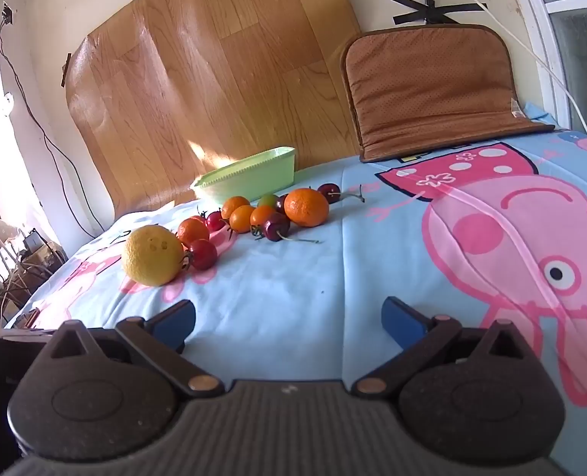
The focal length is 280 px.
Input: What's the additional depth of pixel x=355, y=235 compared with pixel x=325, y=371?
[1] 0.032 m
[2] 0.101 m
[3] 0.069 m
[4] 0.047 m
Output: [2]
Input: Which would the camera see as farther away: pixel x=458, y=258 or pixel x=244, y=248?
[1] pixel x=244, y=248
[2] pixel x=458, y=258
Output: [1]
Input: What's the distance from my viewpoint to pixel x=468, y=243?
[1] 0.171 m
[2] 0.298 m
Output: [1]
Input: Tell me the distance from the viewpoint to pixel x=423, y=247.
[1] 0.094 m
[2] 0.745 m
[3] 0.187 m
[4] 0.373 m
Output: [3]
